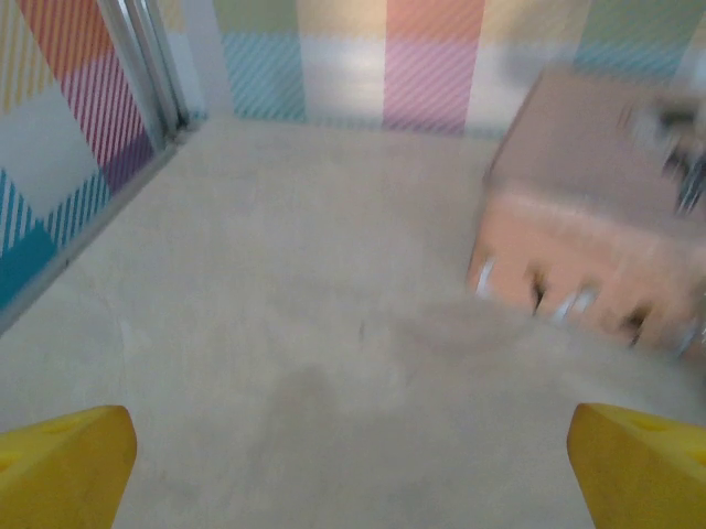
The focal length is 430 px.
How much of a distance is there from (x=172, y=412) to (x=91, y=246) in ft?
0.561

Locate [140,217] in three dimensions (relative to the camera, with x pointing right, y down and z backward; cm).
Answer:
(-16.9, -4.0, -35.4)

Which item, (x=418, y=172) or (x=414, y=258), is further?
(x=418, y=172)

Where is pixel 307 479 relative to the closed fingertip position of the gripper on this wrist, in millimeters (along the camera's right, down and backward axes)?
(-20, 67, -113)

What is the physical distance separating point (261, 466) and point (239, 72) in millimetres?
407

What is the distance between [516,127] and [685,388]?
17.6cm

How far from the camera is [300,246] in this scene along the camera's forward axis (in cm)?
32.4

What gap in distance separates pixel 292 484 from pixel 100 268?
0.214 m

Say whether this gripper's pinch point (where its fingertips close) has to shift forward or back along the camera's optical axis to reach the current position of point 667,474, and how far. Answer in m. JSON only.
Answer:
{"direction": "back", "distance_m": 0.026}

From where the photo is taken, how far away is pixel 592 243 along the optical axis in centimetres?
21.7

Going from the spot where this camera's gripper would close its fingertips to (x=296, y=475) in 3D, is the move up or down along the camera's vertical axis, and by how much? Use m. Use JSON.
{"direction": "down", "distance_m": 0.066}

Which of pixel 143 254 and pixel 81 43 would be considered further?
pixel 81 43

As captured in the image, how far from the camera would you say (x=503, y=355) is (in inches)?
9.91

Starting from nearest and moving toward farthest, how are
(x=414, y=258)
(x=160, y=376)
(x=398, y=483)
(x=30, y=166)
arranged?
(x=398, y=483) → (x=160, y=376) → (x=414, y=258) → (x=30, y=166)

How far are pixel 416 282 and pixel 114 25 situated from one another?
1.291 ft

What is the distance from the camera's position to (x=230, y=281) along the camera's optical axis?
0.299m

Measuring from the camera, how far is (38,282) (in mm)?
325

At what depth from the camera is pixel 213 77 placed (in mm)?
477

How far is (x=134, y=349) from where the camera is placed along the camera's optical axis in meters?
0.261

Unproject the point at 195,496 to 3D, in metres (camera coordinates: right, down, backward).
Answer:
(-0.071, 0.108, -0.202)

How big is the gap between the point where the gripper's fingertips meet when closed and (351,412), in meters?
0.143

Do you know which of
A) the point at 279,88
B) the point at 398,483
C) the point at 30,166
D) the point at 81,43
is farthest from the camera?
the point at 279,88

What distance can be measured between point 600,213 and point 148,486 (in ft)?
0.835

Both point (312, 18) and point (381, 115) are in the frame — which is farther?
point (381, 115)

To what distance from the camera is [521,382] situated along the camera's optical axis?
0.239 metres

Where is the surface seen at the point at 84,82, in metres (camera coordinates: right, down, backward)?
(-0.246, -0.172, -0.401)

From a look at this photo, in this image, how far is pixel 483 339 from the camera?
26.0 centimetres
